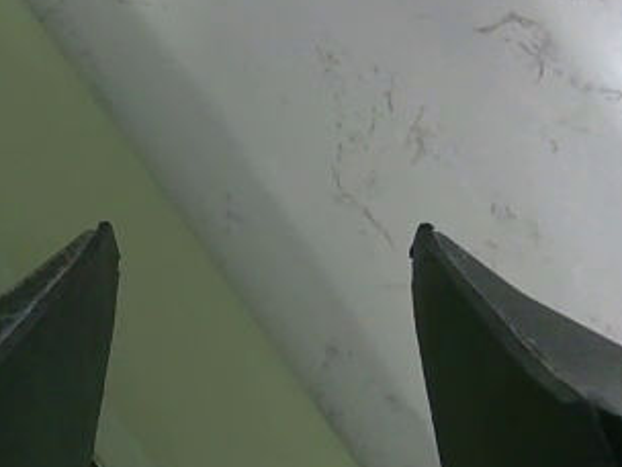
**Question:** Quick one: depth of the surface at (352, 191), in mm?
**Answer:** About 236 millimeters.

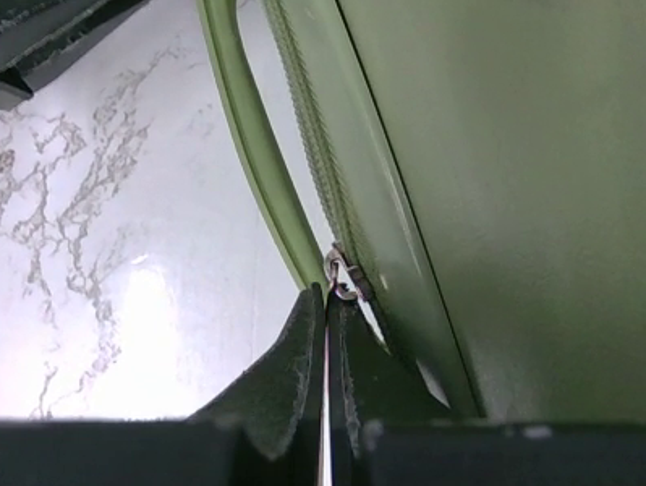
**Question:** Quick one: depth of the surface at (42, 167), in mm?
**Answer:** About 258 millimeters.

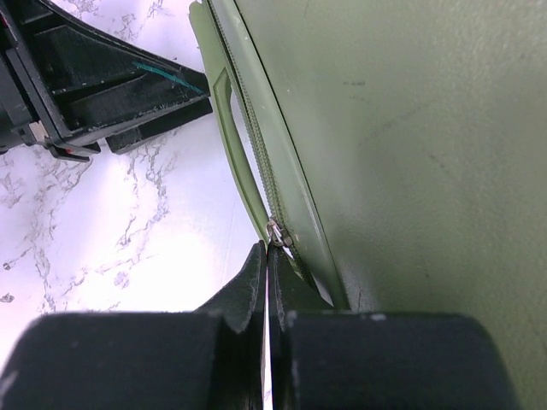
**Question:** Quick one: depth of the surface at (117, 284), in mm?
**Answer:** About 261 millimeters.

